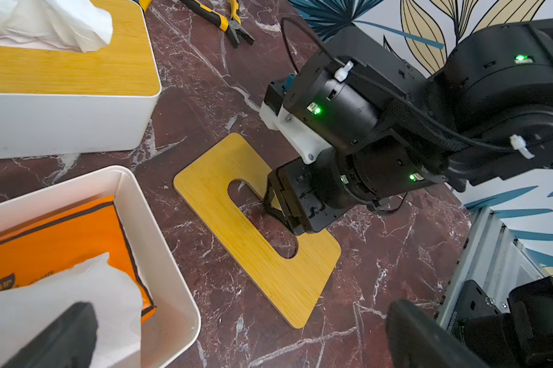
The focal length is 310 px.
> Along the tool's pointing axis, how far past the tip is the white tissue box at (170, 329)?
Estimated 7.2 cm.
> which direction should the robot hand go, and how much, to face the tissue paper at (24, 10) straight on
You'd go 15.8 cm left and 6.7 cm up.
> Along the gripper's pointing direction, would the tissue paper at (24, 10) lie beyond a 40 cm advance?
no
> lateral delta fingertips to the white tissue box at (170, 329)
Best guess: 4.9 cm left.
